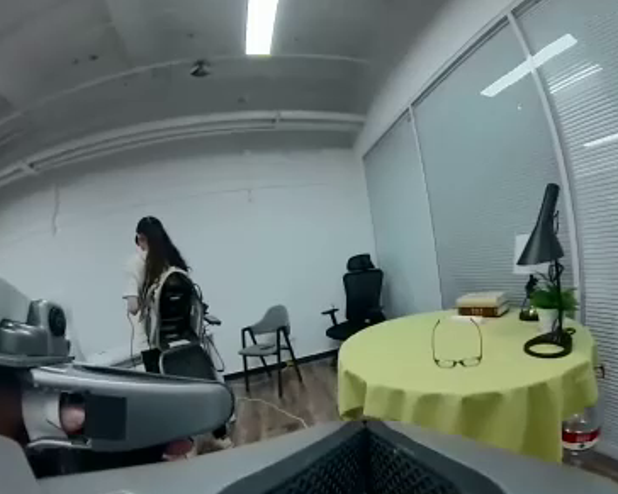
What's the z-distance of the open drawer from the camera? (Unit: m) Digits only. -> Can't see any open drawer.
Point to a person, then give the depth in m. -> (155, 245), 1.38 m
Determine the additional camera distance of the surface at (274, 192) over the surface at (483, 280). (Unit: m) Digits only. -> 1.70
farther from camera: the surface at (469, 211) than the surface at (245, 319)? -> No.
